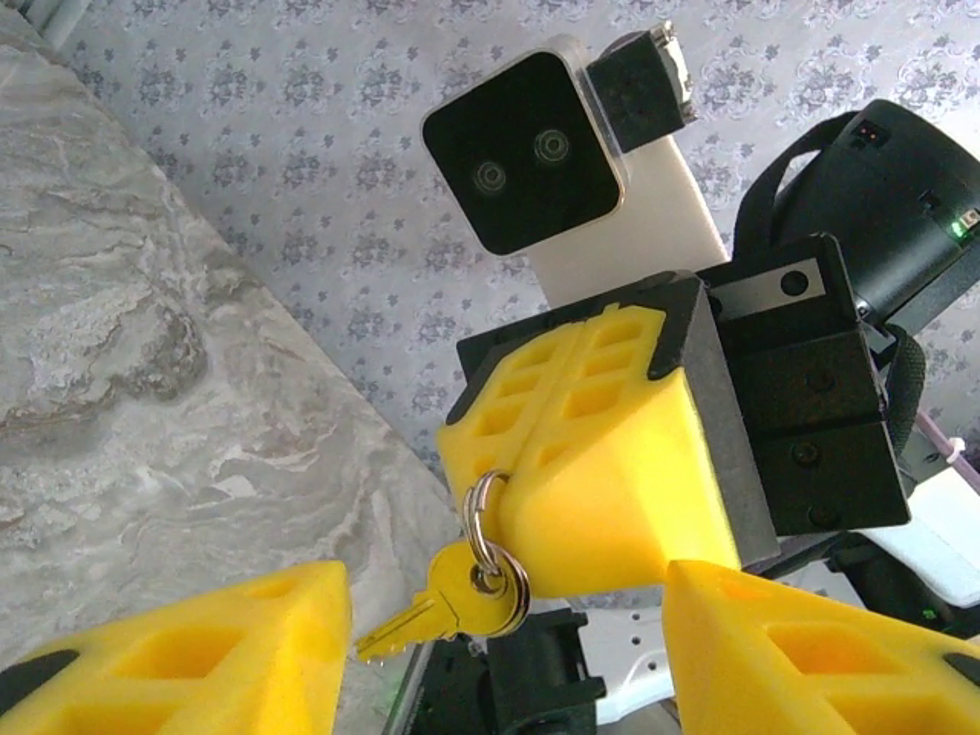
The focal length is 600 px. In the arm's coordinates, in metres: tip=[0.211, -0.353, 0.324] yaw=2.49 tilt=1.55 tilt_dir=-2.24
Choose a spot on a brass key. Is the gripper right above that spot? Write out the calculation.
Brass key: pixel (446, 602)
Where the gripper would land: (506, 594)
Gap right in the picture ≈ -0.008 m
Gap up in the picture ≈ -0.005 m
Picture right, in the arm's axes = (cos(yaw), sin(yaw)) = (cos(2.49), sin(2.49)) = (-0.795, 0.606)
Picture up, in the arm's axes = (-sin(yaw), cos(yaw)) = (-0.606, -0.795)
Move = gap right × picture right + gap up × picture up = -0.008 × (-0.795, 0.606) + (-0.005) × (-0.606, -0.795) = (0.009, -0.001) m
Target = tip + move = (0.211, -0.353) + (0.009, -0.001) = (0.220, -0.354) m
Distance to move = √(0.009² + (-0.001)²) = 0.009 m
Lined up (within 0.02 m)? 0.009 < 0.02, so yes
